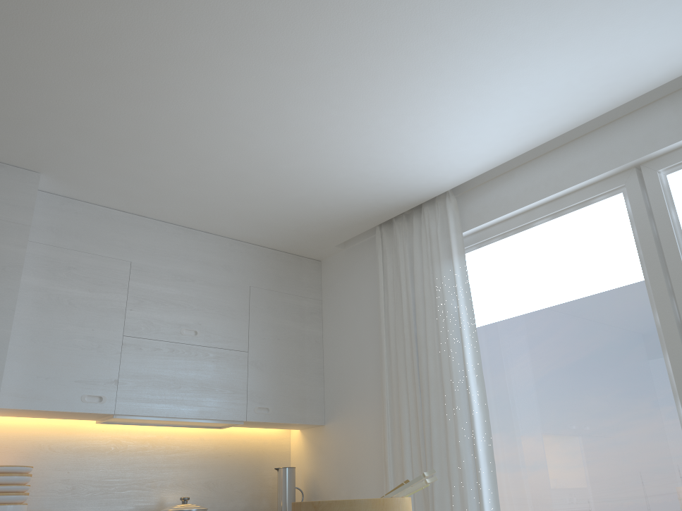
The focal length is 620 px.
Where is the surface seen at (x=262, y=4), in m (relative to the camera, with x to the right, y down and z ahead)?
(-0.28, -0.89, 2.17)

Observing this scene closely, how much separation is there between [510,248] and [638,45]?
128 cm

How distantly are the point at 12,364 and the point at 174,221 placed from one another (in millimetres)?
1210

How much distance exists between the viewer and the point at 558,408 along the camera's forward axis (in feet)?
9.87

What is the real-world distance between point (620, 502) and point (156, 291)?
2.61m

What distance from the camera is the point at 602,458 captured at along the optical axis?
2.80 meters

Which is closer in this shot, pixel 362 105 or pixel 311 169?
pixel 362 105

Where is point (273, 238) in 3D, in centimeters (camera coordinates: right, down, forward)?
(-45, -11, 417)

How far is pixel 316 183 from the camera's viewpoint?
3.46 metres

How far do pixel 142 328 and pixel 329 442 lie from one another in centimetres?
142

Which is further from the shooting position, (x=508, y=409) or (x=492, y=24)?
(x=508, y=409)

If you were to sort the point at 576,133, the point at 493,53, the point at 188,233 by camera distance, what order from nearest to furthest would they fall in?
the point at 493,53 < the point at 576,133 < the point at 188,233

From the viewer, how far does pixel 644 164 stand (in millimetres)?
2865

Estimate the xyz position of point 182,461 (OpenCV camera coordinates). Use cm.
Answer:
(-97, 125, 389)

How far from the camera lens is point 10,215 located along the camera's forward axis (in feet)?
10.1

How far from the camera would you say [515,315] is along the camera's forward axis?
3299 mm

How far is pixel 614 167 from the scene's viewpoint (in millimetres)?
2915

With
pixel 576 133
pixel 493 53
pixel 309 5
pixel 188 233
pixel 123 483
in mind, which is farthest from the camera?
pixel 188 233

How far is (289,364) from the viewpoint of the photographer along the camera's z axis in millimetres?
4137

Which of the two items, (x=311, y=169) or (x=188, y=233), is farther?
(x=188, y=233)

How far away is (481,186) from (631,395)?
135cm

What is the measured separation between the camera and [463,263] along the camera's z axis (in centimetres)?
349

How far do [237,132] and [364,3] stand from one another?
1.01 metres
